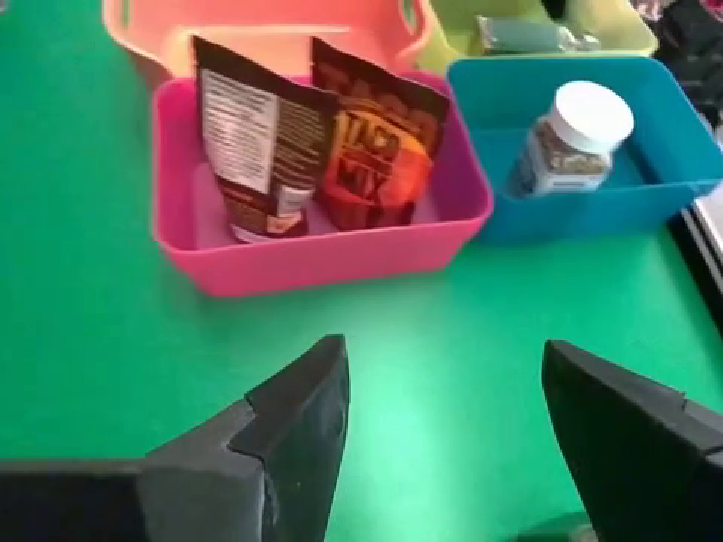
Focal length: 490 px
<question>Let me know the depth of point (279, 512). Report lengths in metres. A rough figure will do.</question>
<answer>0.07 m</answer>
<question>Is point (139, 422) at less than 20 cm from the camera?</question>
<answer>No</answer>
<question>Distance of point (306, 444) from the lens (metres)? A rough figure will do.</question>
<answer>0.08 m</answer>
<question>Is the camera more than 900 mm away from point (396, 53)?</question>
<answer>No</answer>
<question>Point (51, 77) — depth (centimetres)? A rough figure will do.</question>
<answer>39 cm</answer>
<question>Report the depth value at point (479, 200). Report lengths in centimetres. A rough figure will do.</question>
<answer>29 cm</answer>
